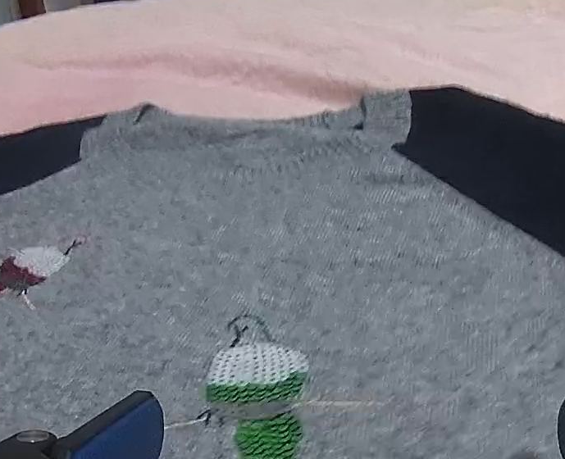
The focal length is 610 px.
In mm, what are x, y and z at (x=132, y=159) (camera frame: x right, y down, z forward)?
(-82, -38, 327)

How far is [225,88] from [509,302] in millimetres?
289

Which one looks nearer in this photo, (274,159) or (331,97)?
(274,159)

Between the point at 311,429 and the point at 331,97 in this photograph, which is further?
the point at 331,97

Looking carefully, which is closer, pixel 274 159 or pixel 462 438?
pixel 462 438

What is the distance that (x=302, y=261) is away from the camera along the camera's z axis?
9.00 inches

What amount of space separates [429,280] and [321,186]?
83 millimetres

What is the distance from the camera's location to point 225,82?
429 millimetres

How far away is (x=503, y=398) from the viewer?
153 mm

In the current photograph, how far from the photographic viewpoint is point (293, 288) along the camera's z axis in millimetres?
215

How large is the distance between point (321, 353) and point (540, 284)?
7.6 centimetres

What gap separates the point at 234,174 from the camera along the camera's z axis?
293 millimetres

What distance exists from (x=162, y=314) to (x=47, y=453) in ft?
0.419

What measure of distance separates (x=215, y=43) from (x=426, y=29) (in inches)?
6.96

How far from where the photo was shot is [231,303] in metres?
0.214

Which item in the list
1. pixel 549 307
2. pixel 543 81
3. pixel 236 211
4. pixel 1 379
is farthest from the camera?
pixel 543 81

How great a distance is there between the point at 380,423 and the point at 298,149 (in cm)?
17.7

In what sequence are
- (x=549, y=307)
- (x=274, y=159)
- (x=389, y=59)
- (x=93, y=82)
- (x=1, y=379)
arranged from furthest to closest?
(x=93, y=82)
(x=389, y=59)
(x=274, y=159)
(x=1, y=379)
(x=549, y=307)

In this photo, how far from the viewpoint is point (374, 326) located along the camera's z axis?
0.189 metres

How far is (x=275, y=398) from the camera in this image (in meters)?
0.173

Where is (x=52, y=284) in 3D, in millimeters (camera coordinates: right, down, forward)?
(-96, 22, 243)

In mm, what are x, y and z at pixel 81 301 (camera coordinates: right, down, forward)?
(-79, 27, 231)

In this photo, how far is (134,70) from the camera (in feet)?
1.595
